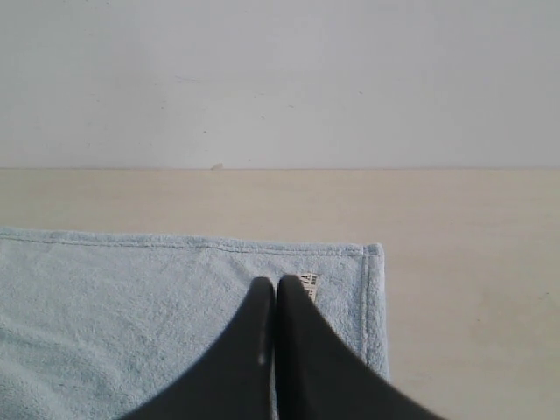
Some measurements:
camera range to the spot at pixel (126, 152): 0.72 m.
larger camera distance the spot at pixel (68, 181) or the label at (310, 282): The spot at pixel (68, 181).
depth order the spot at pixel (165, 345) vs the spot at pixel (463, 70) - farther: The spot at pixel (463, 70).
